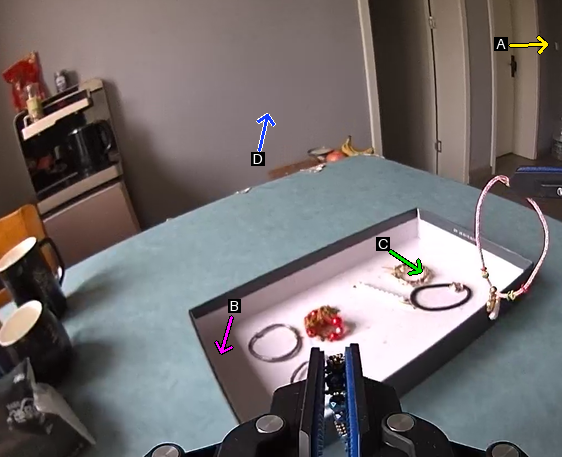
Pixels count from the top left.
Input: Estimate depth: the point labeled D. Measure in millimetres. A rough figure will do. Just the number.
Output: 1556
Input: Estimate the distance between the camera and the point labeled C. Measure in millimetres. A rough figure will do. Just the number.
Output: 342
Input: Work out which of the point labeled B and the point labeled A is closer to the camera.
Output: point labeled B
